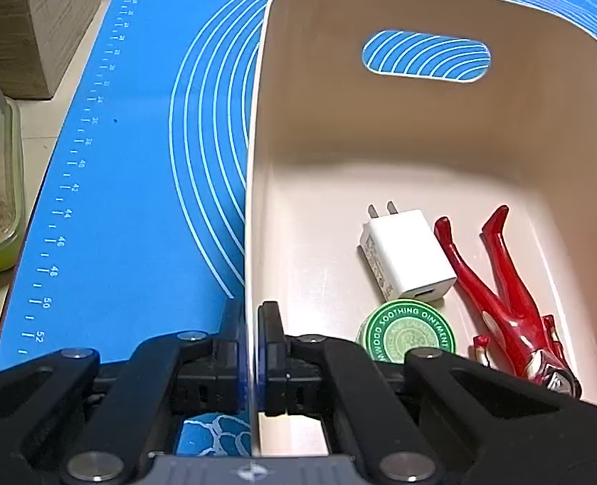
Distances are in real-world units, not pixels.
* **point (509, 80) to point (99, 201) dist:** 26.2 centimeters
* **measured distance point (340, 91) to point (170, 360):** 24.2 centimeters
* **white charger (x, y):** (405, 250)
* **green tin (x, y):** (405, 335)
